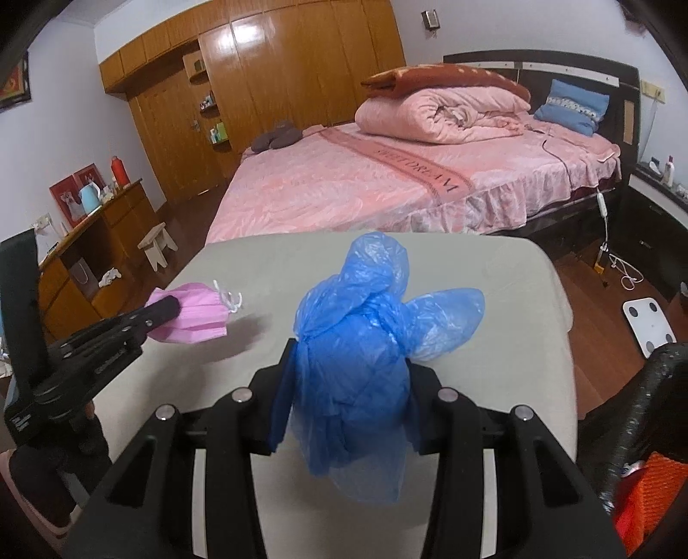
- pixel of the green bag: Green bag not visible.
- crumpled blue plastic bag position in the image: <366, 344>
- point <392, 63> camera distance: 2.35 m.
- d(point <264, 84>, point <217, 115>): 0.69 m.
